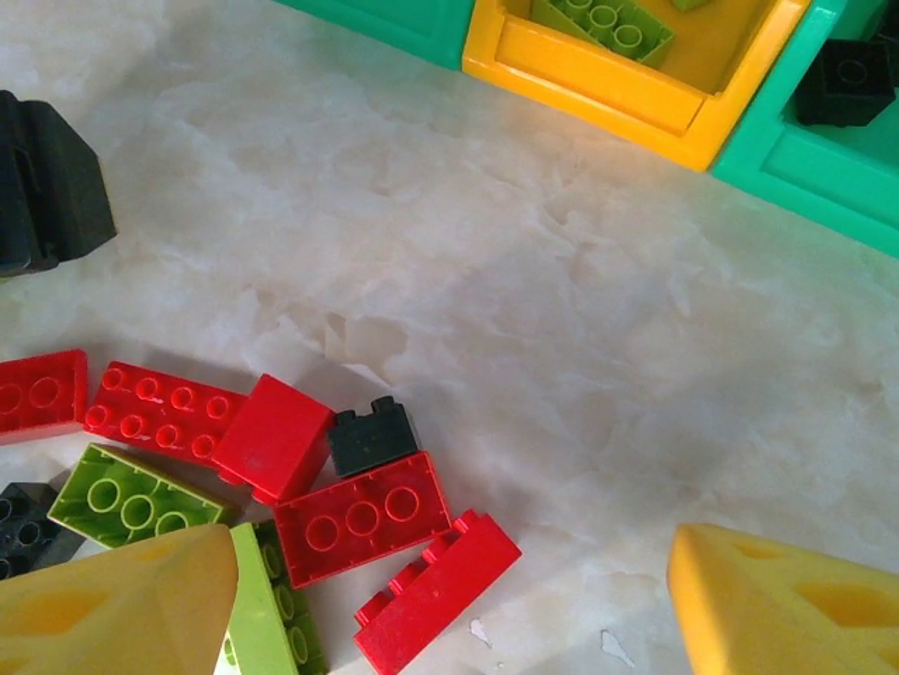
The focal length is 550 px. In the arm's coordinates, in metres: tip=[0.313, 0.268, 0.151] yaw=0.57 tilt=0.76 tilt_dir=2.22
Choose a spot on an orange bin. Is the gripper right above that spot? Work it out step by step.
Orange bin: at (679, 108)
Spot straight below the gripper: (471, 535)
Offset right in the picture ~ 0.088 m
Offset up in the picture ~ 0.167 m
Picture right, in the arm's axes = (cos(yaw), sin(yaw)) = (cos(0.57), sin(0.57)) = (0.842, 0.540)
Picture up, in the arm's axes = (-sin(yaw), cos(yaw)) = (-0.540, 0.842)
Move = offset right * picture right + offset up * picture up = 0.088 * (0.842, 0.540) + 0.167 * (-0.540, 0.842) = (-0.016, 0.188) m
New position = tip + move = (0.313, 0.268) + (-0.016, 0.188) = (0.297, 0.456) m
Distance to move = sqrt((-0.016)**2 + 0.188**2) = 0.189 m
Lined up (within 0.02 m)? 0.189 >= 0.02, so no
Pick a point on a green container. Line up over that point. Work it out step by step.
Green container: at (832, 175)
Spot straight below the gripper: (471, 535)
Offset right in the picture ~ 0.145 m
Offset up in the picture ~ 0.135 m
Picture right, in the arm's axes = (cos(yaw), sin(yaw)) = (cos(0.57), sin(0.57)) = (0.842, 0.540)
Picture up, in the arm's axes = (-sin(yaw), cos(yaw)) = (-0.540, 0.842)
Move = offset right * picture right + offset up * picture up = 0.145 * (0.842, 0.540) + 0.135 * (-0.540, 0.842) = (0.049, 0.192) m
New position = tip + move = (0.313, 0.268) + (0.049, 0.192) = (0.362, 0.460) m
Distance to move = sqrt(0.049**2 + 0.192**2) = 0.198 m
Lined up to begin with (within 0.02 m)? 0.198 >= 0.02, so no
